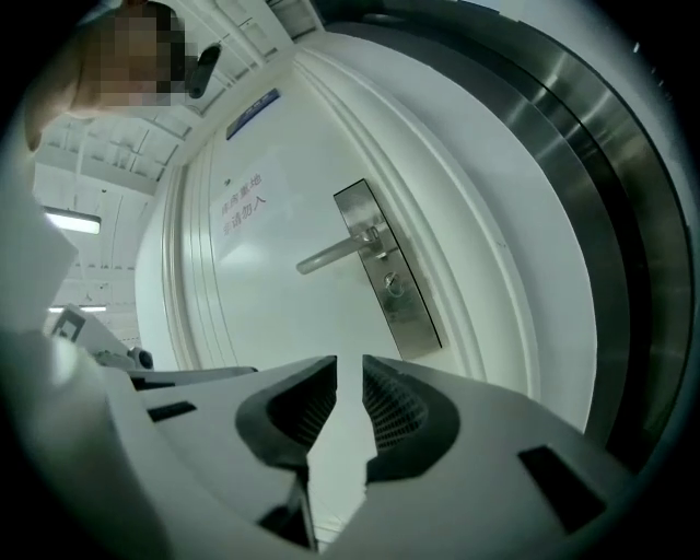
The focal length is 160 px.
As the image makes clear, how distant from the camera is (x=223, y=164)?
481 mm

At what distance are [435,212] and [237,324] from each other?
1.674ft

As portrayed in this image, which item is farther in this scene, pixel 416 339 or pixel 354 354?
pixel 354 354

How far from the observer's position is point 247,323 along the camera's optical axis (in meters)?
0.37

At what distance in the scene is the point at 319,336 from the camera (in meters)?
0.31

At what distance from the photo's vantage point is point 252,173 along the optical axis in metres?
0.41

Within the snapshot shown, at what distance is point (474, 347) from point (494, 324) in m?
0.04

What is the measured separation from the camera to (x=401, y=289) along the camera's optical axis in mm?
255

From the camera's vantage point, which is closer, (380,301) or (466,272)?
(466,272)

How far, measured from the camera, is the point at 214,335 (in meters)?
0.43

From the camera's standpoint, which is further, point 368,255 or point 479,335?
point 368,255

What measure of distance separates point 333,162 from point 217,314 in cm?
53.4

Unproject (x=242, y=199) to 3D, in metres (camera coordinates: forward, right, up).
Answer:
(0.410, -0.319, 0.231)

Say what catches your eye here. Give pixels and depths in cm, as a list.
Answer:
- keyhole [392,287]: 26.0 cm

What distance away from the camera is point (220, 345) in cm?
41.6

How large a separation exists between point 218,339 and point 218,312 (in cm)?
9.0

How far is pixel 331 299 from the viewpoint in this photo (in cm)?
30.2

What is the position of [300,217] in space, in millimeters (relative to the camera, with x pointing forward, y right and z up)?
(336, -108, 131)
